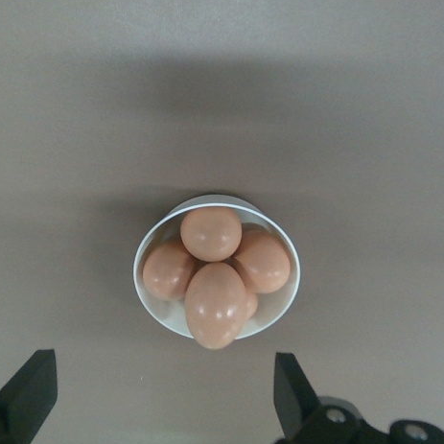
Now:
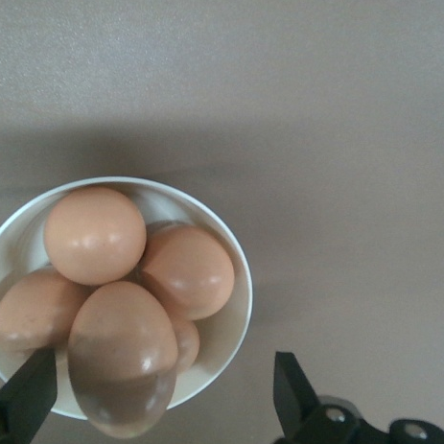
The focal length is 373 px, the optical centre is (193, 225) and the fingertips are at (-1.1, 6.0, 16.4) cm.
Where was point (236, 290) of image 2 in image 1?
[289, 281]
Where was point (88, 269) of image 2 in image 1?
[205, 253]
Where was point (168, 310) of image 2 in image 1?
[245, 284]
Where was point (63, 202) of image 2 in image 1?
[197, 212]
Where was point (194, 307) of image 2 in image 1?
[260, 286]
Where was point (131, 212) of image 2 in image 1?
[235, 222]
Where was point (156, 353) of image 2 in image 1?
[235, 308]
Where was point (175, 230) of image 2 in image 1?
[259, 235]
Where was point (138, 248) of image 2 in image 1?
[235, 245]
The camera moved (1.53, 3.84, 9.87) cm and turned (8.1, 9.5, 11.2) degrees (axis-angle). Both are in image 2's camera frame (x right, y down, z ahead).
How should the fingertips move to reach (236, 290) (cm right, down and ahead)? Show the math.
Match in image 1: (289, 281)
Lens distortion: small
Without the rotation = (289, 281) rotated by (-8.1, -9.5, -11.2) degrees = (241, 320)
Disparity in y = 320 - 290 = 30 px
Pixels from centre = 320 - 225 = 95 px
Depth = (focal length × move down - pixels from centre × move ahead) / disparity = (373 × 3.84 - 95 × 9.87) / 30 = (1432.32 - 937.65) / 30 = 494.67 / 30 = 16.5 cm
Right of the camera = (x - centre x) × depth / focal length = (236 - 193) × 16.5 / 373 = 1.9 cm
Down from the camera = (y - centre y) × depth / focal length = (290 - 225) × 16.5 / 373 = 2.9 cm
Offset = (right, down, depth) - fingertips = (1.9, 2.9, 16.5) - (-1.1, 6.0, 16.4) = (3.0, -3.1, 0.1) cm
If I closed now, would that point be between the fingertips? no
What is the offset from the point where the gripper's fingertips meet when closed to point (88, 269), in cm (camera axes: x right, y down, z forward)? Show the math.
Match in image 1: (205, 253)
Lens distortion: small
Without the rotation = (205, 253) rotated by (-8.1, -9.5, -11.2) degrees = (153, 310)
Disparity in x = 153 - 88 = 65 px
Pixels from centre = 153 - 193 = -40 px
Depth = (focal length × move right - pixels from centre × move ahead) / disparity = (373 × 1.53 - (-40) × 9.87) / 65 = (570.69 - (-394.8)) / 65 = 965.49 / 65 = 14.9 cm
Right of the camera = (x - centre x) × depth / focal length = (88 - 193) × 14.9 / 373 = -4.2 cm
Down from the camera = (y - centre y) × depth / focal length = (269 - 225) × 14.9 / 373 = 1.8 cm
Offset = (right, down, depth) - fingertips = (-4.2, 1.8, 14.9) - (-1.1, 6.0, 16.4) = (-3.1, -4.2, -1.5) cm
If I closed now, would that point be between the fingertips? no
